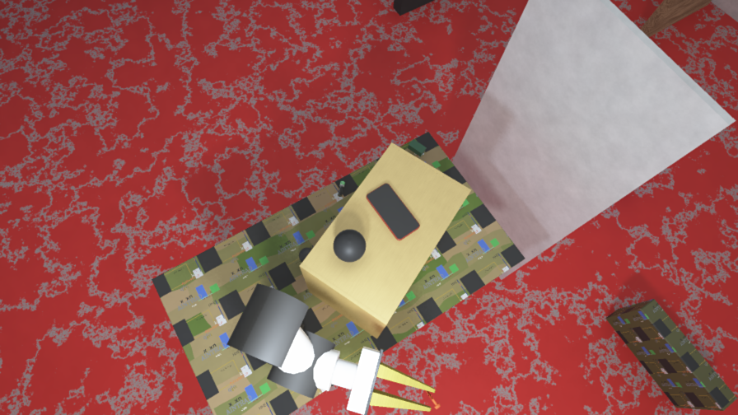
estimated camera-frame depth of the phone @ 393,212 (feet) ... 3.5
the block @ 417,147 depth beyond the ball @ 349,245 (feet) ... 1.7
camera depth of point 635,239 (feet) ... 7.5
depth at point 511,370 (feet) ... 6.6
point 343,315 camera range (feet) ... 4.2
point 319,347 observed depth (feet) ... 2.9
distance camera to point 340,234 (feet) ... 3.2
